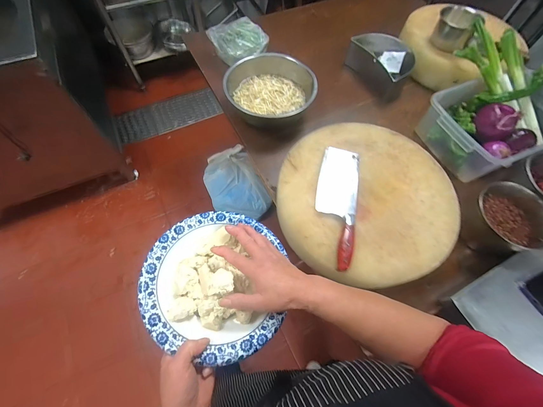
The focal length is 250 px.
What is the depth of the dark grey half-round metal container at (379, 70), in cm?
85.5
